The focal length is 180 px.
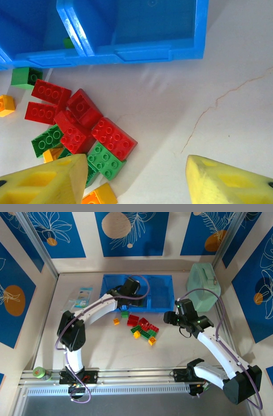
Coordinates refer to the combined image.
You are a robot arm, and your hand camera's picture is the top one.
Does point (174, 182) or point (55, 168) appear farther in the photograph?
point (174, 182)

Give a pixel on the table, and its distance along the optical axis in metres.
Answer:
[242, 60], 0.236 metres

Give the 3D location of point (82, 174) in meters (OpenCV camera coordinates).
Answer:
(-0.027, 0.036, 0.087)

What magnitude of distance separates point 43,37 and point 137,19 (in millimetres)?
189

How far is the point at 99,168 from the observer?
0.24 meters

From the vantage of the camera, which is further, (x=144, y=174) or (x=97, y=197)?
(x=144, y=174)

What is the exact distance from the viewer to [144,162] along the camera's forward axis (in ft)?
0.82

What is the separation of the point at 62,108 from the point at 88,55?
0.11m

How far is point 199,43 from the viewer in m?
0.19

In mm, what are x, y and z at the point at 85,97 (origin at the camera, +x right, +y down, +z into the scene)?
(-78, -6, 270)

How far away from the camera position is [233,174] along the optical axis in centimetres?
7.2

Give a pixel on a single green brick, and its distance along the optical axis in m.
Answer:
(26, 77), 0.299 m

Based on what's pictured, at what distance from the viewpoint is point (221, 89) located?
0.24 m

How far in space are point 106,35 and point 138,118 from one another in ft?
0.45

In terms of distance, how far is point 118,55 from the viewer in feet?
0.78

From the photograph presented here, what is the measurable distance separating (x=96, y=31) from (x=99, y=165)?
0.19 meters

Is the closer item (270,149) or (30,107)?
(270,149)

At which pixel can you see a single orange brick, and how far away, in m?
(2, 104), 0.321 m

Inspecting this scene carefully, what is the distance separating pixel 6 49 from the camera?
0.27 metres

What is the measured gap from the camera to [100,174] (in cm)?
26.5
